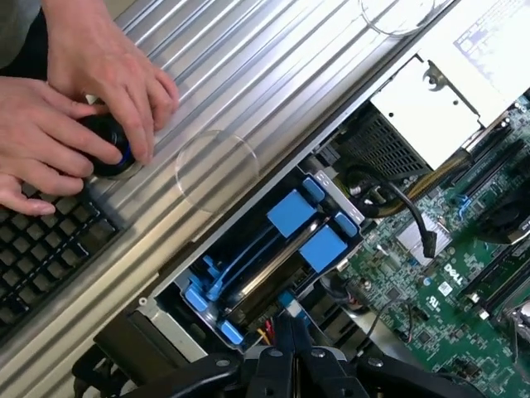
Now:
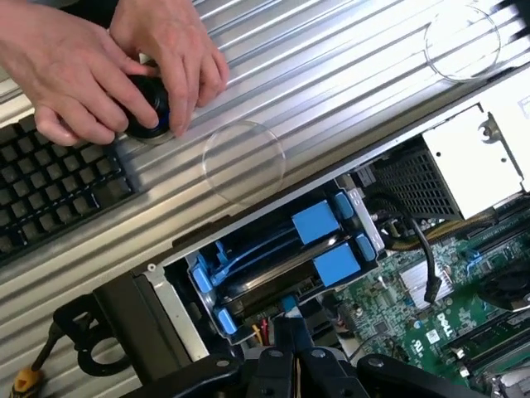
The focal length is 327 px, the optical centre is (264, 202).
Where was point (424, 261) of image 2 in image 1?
[415, 219]
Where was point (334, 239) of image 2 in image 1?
[315, 224]
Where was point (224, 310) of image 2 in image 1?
[225, 323]
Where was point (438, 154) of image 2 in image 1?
[391, 115]
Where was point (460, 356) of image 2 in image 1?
[476, 300]
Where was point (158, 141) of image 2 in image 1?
[129, 174]
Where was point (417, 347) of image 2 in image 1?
[433, 302]
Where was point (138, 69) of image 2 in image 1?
[87, 110]
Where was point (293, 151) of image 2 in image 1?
[262, 147]
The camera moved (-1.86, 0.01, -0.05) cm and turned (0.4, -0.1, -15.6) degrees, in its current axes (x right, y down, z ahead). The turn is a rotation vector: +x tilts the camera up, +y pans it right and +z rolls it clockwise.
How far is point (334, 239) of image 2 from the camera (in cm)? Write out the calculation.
Same point in image 1: (315, 224)
Lens distortion: small
Corrected for the turn = (315, 224) rotated by (-0.4, 0.1, 15.6) degrees = (307, 239)
Parallax in x = 307 - 334 = -27 px
Pixels from centre = 307 - 264 = 43 px
Depth = (focal length × move right - pixels from centre × move ahead) / parallax = (327 × (-1.86) - 43 × (-0.05)) / (-27) = (-608.22 - (-2.15)) / (-27) = -606.07 / (-27) = 22.4 cm
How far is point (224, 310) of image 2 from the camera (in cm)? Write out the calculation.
Same point in image 1: (225, 323)
Lens distortion: small
Corrected for the turn = (225, 323) rotated by (-0.4, 0.1, 15.6) degrees = (194, 311)
Parallax in x = 194 - 224 = -30 px
Pixels from centre = 194 - 264 = -70 px
Depth = (focal length × move right - pixels from centre × move ahead) / parallax = (327 × (-1.86) - (-70) × (-0.05)) / (-30) = (-608.22 - 3.5) / (-30) = -611.72 / (-30) = 20.4 cm
